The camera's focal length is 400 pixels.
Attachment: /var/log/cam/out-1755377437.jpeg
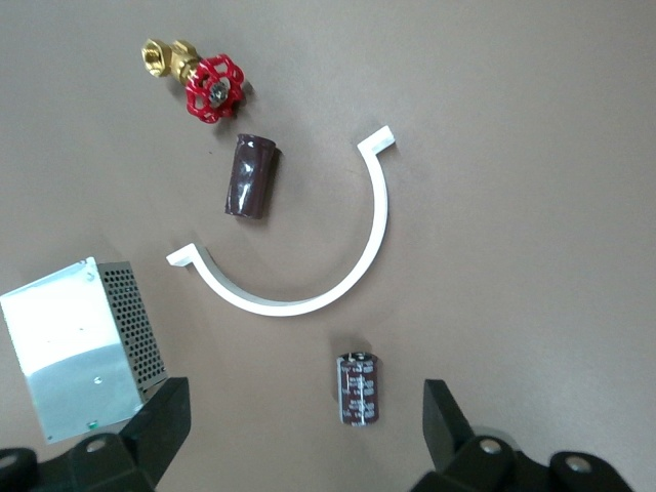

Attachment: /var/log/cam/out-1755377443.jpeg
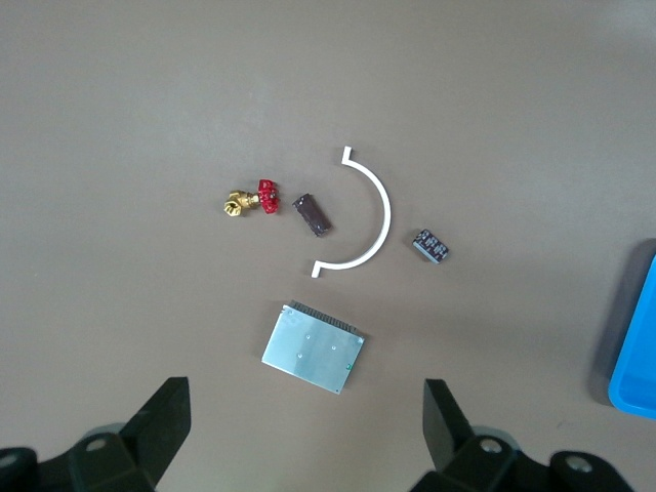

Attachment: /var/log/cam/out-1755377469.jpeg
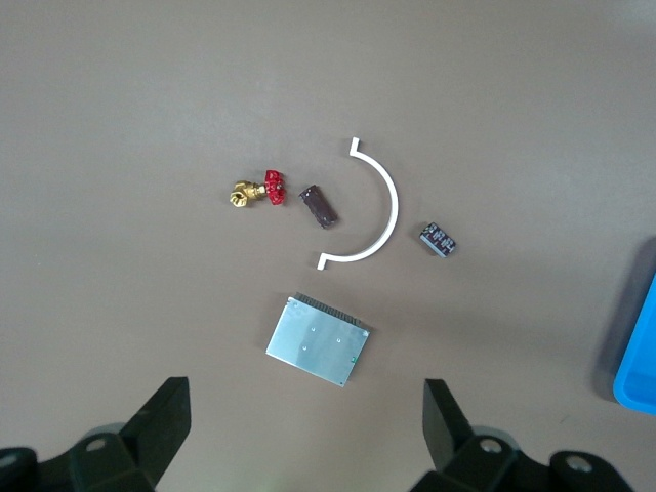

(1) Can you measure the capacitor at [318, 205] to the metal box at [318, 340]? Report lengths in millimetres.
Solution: Approx. 199 millimetres.
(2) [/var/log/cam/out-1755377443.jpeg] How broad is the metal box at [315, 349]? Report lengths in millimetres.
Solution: Approx. 131 millimetres.
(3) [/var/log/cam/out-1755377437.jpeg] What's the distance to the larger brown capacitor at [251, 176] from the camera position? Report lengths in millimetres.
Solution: Approx. 299 millimetres.
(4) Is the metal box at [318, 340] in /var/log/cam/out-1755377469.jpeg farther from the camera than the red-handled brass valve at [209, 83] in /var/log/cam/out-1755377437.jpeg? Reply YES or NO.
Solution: YES.
